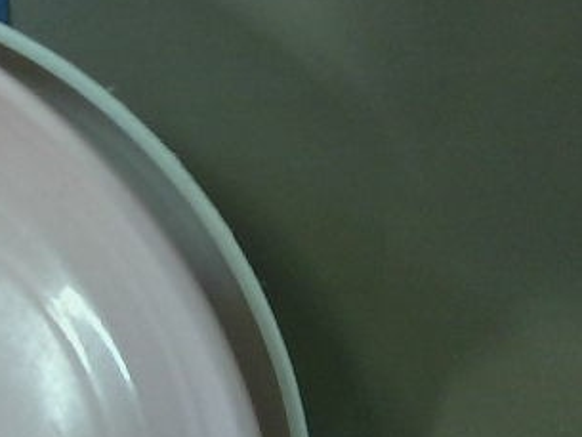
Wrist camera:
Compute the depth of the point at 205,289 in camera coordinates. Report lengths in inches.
7.3
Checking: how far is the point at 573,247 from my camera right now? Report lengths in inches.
7.0
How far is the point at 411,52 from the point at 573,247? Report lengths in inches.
1.9
